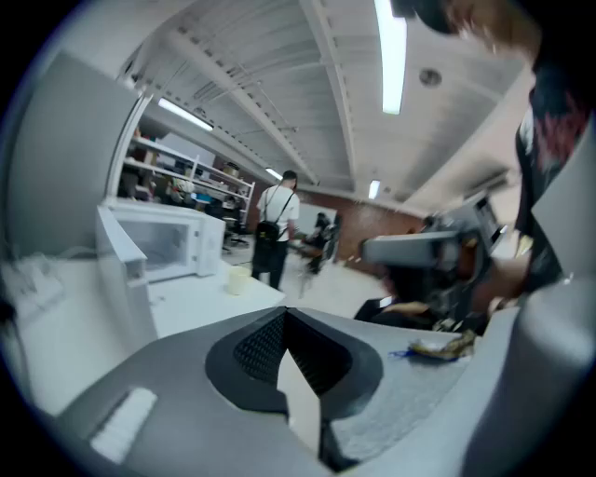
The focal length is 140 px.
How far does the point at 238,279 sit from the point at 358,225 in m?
4.442

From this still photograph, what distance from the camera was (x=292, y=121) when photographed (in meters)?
2.363

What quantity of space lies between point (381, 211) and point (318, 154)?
2.668 meters

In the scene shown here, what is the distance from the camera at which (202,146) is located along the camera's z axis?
3015mm

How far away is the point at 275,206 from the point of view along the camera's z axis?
1.435 metres

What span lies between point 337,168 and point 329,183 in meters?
0.620

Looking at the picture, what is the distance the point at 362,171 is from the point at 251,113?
3418 millimetres

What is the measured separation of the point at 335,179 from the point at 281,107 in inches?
121.76

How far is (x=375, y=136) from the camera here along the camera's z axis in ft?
7.119

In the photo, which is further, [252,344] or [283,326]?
[283,326]

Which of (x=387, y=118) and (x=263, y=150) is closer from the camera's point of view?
(x=387, y=118)

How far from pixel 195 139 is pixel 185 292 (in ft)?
13.447

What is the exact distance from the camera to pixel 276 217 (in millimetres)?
1440

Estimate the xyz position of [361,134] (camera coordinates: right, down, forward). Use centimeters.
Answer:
(121.1, -200.8, 225.1)

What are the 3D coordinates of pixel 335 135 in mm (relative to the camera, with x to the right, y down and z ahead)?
(766, -2164, 2552)

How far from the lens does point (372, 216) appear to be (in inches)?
168.27

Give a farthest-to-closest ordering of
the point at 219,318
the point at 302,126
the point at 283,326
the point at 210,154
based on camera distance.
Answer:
the point at 210,154, the point at 302,126, the point at 219,318, the point at 283,326

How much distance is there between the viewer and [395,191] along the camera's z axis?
157.45 inches

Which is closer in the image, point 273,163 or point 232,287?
point 232,287

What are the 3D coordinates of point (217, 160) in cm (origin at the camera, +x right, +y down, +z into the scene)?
(-258.3, -242.5, 374.7)

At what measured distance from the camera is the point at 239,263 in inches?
96.67

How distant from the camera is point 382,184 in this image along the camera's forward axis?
4.065 m

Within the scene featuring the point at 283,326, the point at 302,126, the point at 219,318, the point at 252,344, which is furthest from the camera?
the point at 302,126
